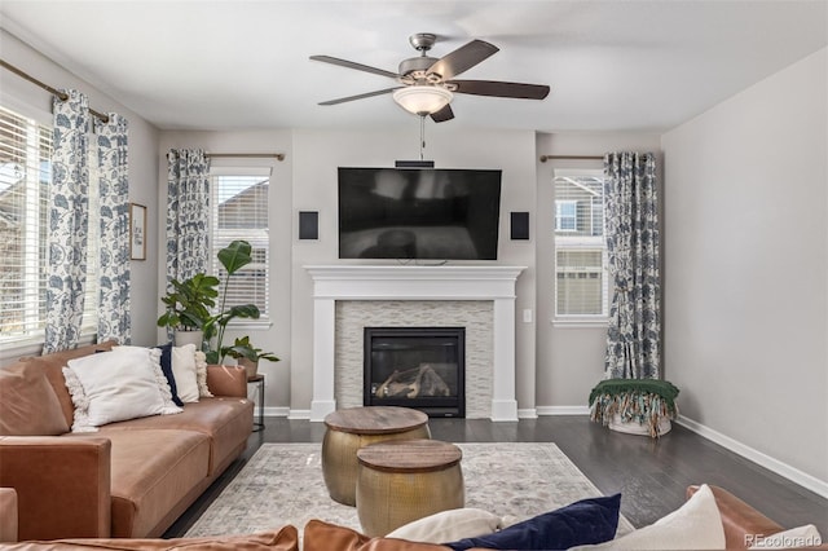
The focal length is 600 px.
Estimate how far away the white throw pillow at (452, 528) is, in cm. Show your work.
Opposite edges: (385, 537), (496, 515)
Real size ≈ 25.4 cm
Size in the image = √((496 - 385)² + (537 - 515)²) = 113 px
Depth = focal length × real size / size in the image = 600 × 25.4 / 113 = 134.9 cm
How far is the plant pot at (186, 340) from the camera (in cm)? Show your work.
Opposite edges: (173, 336), (203, 340)
Real size ≈ 25.1 cm
Size in the image = √((203 - 173)² + (340 - 336)²) = 30 px
Depth = focal length × real size / size in the image = 600 × 25.1 / 30 = 502.0 cm
